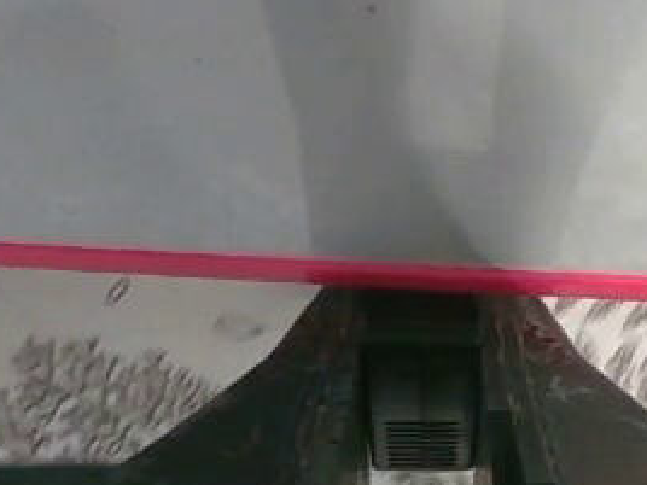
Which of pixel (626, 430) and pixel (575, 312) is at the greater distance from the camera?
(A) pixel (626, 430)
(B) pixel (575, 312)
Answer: (B)
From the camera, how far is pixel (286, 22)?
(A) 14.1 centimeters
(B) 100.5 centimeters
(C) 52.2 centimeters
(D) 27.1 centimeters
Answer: (A)
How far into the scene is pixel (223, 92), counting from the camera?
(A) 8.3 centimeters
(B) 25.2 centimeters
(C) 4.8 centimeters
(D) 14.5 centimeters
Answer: (D)
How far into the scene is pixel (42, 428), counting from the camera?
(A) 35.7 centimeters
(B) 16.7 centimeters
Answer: (B)
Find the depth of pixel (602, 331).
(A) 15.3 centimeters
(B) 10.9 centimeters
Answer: (A)
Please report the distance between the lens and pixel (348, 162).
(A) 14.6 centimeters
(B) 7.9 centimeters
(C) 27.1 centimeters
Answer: (A)
